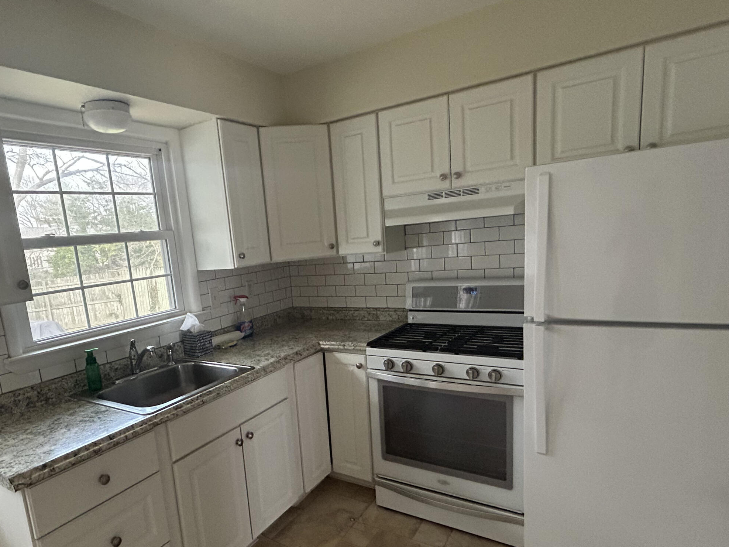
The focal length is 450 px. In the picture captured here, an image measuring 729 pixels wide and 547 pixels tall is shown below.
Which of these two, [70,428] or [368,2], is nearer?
[70,428]

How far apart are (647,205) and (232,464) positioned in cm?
181

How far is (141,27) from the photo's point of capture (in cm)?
188

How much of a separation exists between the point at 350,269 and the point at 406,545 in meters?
1.61

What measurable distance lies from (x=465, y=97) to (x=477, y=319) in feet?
3.65

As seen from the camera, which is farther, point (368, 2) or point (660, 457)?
point (368, 2)

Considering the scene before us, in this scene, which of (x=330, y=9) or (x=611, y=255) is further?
(x=330, y=9)

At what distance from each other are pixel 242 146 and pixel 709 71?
1.95m

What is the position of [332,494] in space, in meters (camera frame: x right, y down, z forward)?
(-0.20, 1.30, 2.48)

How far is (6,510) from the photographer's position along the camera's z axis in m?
1.14

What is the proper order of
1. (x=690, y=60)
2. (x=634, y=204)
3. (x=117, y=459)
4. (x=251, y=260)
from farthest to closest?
(x=251, y=260), (x=690, y=60), (x=634, y=204), (x=117, y=459)

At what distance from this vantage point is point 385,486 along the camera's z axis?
2313mm

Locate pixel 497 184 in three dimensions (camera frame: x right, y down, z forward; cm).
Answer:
(59, -39, 224)

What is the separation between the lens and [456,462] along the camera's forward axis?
7.01 ft

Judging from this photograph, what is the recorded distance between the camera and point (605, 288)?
165 centimetres

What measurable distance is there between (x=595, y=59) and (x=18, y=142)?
7.75 ft

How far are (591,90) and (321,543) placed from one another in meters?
2.33

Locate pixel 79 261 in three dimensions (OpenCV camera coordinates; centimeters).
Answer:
(-131, -5, 190)

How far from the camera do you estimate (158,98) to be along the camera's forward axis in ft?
6.31

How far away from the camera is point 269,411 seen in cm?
205

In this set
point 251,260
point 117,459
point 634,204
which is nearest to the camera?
point 117,459

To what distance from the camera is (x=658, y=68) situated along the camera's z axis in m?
1.95

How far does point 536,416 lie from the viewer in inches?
69.0
